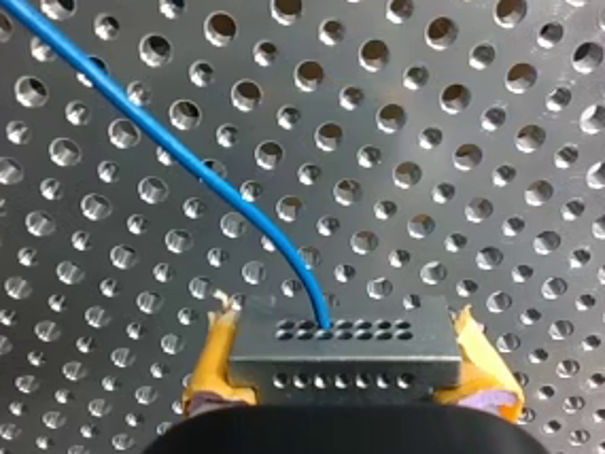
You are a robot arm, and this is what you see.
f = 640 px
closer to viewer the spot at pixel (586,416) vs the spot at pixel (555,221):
The spot at pixel (555,221)
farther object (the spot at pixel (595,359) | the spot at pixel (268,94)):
The spot at pixel (595,359)
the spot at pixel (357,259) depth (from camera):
223 millimetres
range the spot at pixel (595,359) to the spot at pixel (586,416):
31 millimetres
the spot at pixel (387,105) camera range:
197 millimetres
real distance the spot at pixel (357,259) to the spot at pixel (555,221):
69 millimetres
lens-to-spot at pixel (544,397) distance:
255 millimetres
